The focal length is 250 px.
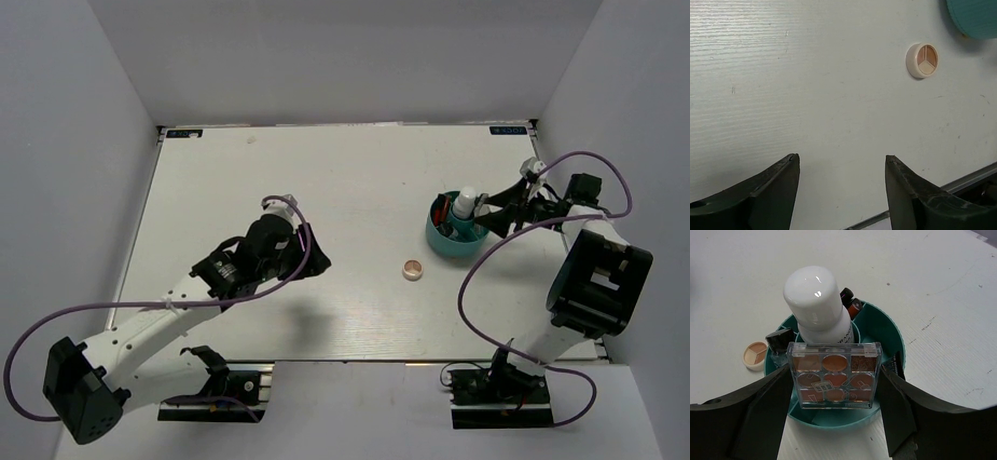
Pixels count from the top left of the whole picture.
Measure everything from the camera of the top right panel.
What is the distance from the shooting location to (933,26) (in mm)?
379

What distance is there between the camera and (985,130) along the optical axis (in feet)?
1.536

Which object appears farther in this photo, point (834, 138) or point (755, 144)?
point (834, 138)

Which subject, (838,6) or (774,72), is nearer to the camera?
(774,72)

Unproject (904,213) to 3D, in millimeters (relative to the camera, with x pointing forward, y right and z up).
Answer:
(91, 23, -37)

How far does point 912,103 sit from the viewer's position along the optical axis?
14.64 inches

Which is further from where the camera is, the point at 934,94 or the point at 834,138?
the point at 934,94

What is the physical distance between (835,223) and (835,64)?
0.207 meters

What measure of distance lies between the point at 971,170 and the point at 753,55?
0.423 m

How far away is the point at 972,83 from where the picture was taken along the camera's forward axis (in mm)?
437

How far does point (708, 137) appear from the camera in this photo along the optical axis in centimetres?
24.8

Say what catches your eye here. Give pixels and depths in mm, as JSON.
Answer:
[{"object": "compact", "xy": [923, 61], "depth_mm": 356}]

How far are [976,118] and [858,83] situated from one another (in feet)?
0.855

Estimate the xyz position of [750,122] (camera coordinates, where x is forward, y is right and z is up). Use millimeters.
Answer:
(265, -97, -8)

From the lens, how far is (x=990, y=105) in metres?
0.469

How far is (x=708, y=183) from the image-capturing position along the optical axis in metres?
0.250

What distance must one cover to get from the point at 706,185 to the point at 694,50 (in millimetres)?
132

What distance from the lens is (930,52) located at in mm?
362
